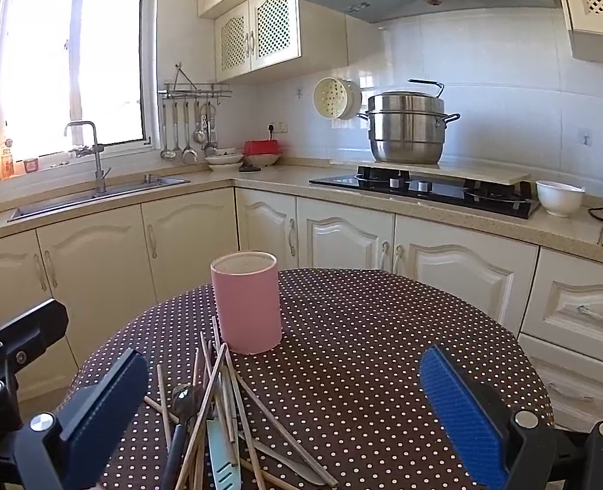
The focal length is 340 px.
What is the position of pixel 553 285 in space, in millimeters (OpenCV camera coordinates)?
(573, 86, 611)

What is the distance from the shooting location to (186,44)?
5.489 ft

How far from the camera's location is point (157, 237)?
1279 mm

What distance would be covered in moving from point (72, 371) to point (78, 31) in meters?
1.746

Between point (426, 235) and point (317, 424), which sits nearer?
point (317, 424)

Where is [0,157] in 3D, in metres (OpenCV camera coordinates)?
(-1.470, -0.447, 1.132)

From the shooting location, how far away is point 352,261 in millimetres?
1074

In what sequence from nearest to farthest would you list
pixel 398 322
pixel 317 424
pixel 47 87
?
pixel 317 424
pixel 398 322
pixel 47 87

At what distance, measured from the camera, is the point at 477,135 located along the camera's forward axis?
117.1cm

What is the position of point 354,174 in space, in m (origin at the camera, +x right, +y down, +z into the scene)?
(0.222, -0.297, 1.399)

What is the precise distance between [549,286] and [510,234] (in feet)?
0.504

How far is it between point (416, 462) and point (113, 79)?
206.8 cm

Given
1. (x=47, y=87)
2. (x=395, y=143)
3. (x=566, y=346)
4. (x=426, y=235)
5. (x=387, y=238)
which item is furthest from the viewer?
(x=47, y=87)

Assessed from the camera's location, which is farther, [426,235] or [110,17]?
[110,17]

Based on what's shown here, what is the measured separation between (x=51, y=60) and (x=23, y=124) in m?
0.378

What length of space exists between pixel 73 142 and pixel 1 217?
595mm

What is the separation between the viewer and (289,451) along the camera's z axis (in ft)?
0.850

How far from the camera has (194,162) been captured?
6.174 feet

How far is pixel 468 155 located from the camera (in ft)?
4.019

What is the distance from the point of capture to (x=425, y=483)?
0.697ft

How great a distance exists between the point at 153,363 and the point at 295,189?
0.893m

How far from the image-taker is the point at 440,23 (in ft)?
3.687
